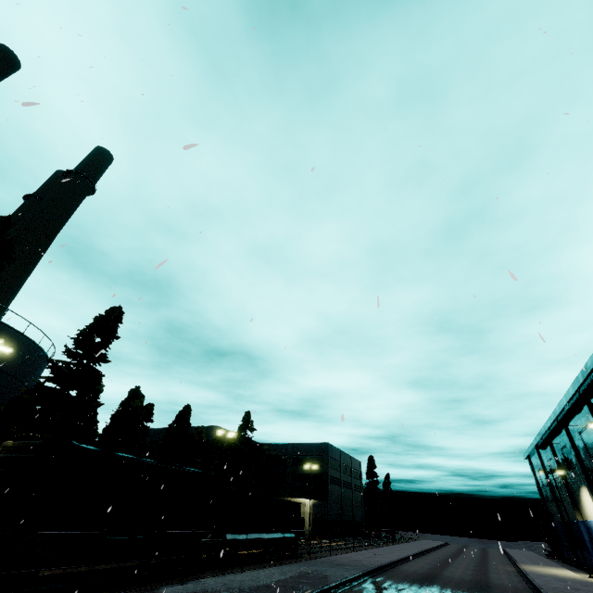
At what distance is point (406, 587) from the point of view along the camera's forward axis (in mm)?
19734

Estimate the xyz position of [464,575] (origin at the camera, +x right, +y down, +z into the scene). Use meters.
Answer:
(15.15, 25.17, 26.72)

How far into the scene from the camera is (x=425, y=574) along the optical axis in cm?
2542

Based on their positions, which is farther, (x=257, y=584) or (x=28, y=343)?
(x=28, y=343)

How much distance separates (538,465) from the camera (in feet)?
175

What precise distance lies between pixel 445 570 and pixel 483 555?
2999 centimetres

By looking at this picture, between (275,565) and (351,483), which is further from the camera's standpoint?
(351,483)

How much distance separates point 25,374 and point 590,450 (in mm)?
56146

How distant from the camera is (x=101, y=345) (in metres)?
25.7

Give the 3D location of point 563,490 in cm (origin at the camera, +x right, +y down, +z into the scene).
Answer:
(3871, 2811, 4294)

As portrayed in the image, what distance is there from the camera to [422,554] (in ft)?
134

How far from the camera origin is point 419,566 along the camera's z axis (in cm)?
2997

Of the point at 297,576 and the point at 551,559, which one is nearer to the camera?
the point at 297,576

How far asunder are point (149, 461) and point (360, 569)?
64.6ft

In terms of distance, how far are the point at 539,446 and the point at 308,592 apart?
46.2 metres

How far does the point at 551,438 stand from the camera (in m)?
38.8

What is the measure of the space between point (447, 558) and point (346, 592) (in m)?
34.1

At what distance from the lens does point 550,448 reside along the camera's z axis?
141 ft

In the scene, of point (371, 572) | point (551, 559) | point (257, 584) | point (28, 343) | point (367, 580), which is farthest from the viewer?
point (551, 559)

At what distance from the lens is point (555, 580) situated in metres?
26.5

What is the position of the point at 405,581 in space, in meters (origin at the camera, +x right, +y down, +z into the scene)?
(8.03, 21.02, 21.88)

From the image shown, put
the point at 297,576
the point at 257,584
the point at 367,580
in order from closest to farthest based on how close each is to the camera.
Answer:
the point at 257,584, the point at 297,576, the point at 367,580

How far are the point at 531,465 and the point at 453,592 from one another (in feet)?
176
